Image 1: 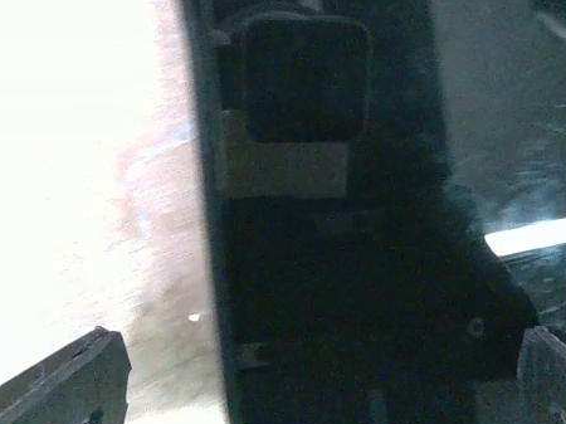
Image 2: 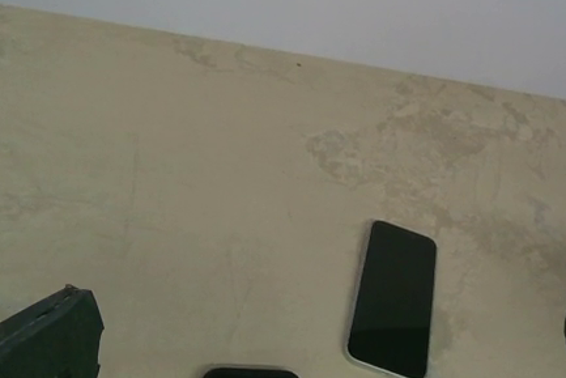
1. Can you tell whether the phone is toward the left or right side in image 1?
right
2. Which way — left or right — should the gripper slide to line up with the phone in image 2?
right
